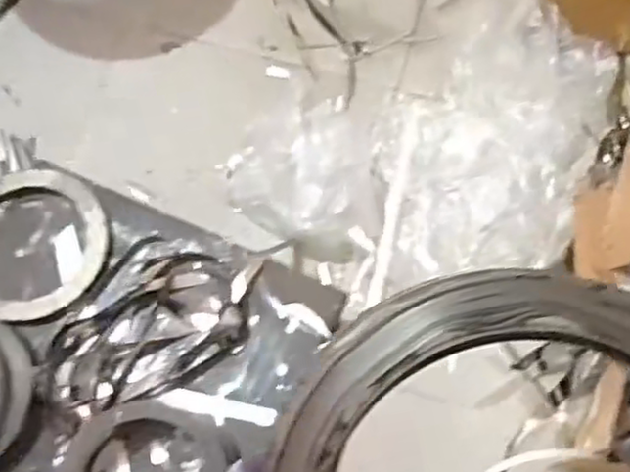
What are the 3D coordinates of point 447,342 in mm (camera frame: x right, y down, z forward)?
(94, 75, 482)

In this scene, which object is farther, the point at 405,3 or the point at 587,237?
the point at 405,3

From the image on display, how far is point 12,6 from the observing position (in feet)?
5.194

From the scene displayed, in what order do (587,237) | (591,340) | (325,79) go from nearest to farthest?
(591,340), (587,237), (325,79)

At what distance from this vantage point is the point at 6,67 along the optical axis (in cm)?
153.0

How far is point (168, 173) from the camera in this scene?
147.8cm

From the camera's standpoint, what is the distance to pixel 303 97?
1.475 m

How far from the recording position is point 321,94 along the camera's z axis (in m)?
1.477

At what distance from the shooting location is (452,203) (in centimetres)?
132.5

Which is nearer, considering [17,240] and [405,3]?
[17,240]

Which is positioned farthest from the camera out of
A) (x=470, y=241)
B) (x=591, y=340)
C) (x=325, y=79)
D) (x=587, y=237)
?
(x=325, y=79)

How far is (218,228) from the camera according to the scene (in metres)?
1.394

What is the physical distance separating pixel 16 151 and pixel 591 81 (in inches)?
46.11

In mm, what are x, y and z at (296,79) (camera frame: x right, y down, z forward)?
(-34, -326, 1497)

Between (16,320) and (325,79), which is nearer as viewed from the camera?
(16,320)

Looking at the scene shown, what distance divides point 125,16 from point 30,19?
19.4 cm

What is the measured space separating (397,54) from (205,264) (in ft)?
2.137

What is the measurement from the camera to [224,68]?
5.049ft

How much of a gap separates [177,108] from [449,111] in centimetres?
57.6

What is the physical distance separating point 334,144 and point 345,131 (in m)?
0.035

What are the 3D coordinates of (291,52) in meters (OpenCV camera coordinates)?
(-0.047, -0.386, 1.513)

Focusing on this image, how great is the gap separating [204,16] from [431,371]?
2.996 feet

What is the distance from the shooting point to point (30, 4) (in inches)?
62.36
